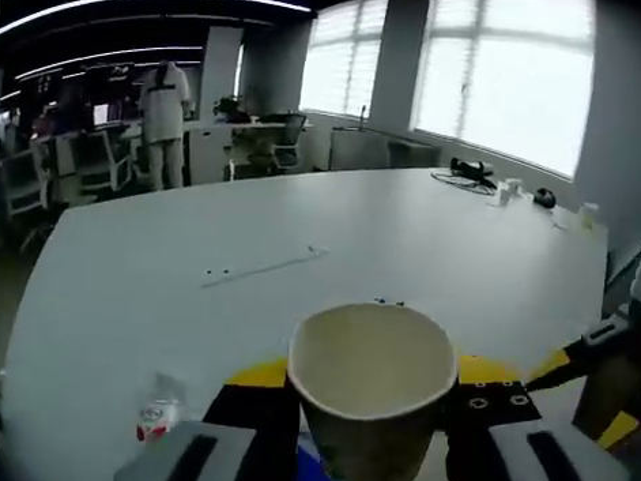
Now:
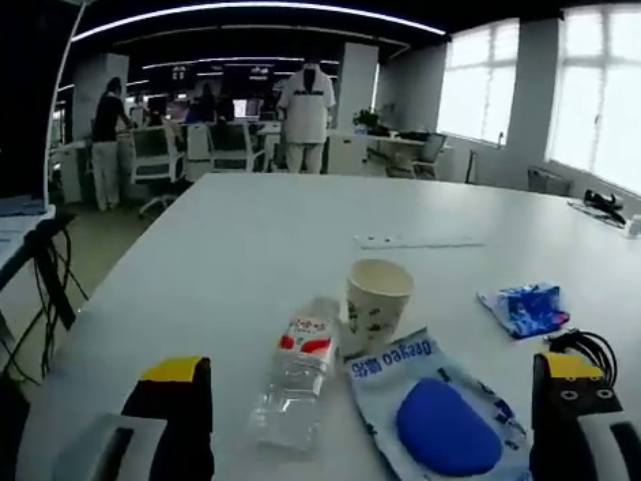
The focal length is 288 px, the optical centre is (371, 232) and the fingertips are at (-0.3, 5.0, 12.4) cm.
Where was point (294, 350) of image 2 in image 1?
[144, 442]
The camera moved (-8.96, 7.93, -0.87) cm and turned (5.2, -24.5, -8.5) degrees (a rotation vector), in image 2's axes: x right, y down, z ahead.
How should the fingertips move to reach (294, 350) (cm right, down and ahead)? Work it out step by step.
Same point in image 1: (144, 442)
Lens distortion: too large to triangulate
Depth by eye ≈ 21.3 cm
Right of the camera ≈ -6.3 cm
Down from the camera ≈ 9.6 cm
Offset = (right, down, depth) - fingertips = (-6.3, 9.6, 21.3) - (-0.3, 5.0, 12.4) = (-6.0, 4.6, 8.9) cm
If I closed now, would that point be between the fingertips? no
